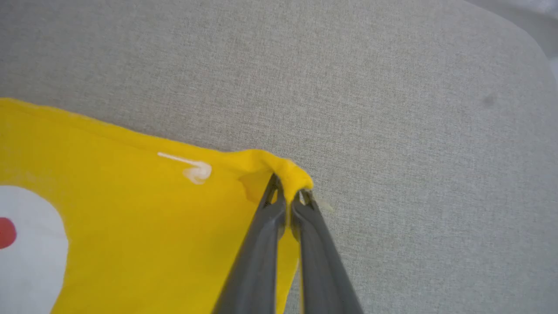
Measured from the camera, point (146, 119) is 15.1 cm away.
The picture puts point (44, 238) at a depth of 13.0 cm.
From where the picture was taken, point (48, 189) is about 13.2 cm away.
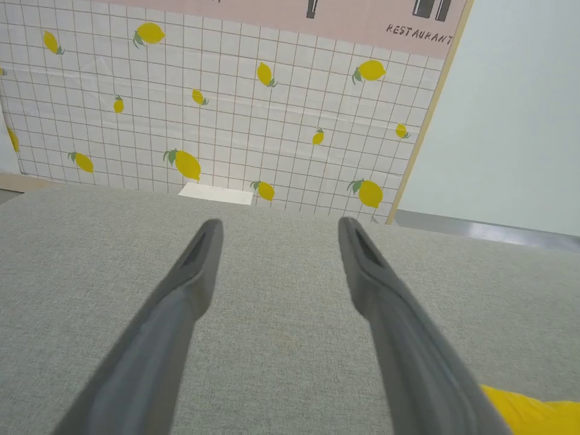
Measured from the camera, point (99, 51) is 75.4 cm away.
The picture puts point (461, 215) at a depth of 127.2 cm.
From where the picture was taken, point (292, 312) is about 26.4 cm away.
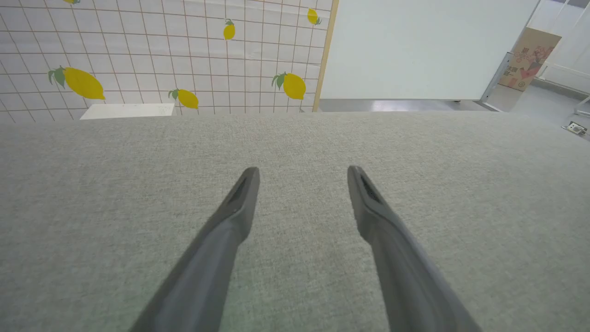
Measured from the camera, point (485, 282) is 11.1 cm away.
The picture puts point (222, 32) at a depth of 61.8 cm.
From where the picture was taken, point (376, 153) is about 20.3 cm away.
